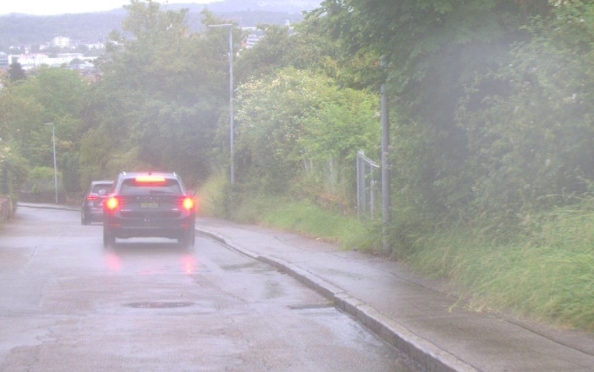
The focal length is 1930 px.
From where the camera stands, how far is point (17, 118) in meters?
36.7

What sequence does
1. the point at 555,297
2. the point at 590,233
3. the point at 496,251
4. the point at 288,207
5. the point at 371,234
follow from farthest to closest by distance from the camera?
the point at 288,207 > the point at 371,234 > the point at 496,251 > the point at 590,233 > the point at 555,297

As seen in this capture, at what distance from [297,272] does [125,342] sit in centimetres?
1028

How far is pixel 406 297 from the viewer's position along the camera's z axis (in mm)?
19243

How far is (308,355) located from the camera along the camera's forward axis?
15192 mm

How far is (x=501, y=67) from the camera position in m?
22.9

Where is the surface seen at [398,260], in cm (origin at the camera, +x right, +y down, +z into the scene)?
(135, 99, 2588)

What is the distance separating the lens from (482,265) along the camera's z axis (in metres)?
19.5

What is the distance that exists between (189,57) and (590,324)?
6457 cm

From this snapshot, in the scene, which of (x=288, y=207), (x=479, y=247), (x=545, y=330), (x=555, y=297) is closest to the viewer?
(x=545, y=330)

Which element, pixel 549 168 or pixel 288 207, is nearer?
pixel 549 168

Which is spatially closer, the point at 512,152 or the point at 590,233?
the point at 590,233

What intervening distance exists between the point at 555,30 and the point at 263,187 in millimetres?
34642

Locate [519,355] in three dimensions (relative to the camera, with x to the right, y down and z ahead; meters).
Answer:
(1.56, 1.18, 13.57)

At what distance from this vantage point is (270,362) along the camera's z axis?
1473cm

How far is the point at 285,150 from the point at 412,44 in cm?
2962

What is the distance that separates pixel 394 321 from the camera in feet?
54.1

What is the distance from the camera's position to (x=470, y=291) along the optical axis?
19558mm

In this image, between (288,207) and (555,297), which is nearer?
(555,297)

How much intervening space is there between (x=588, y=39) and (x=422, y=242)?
741 cm

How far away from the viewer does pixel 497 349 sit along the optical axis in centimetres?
1388

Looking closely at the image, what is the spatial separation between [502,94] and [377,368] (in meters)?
10.3

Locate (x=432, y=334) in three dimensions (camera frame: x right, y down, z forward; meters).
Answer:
(1.07, 1.16, 15.29)
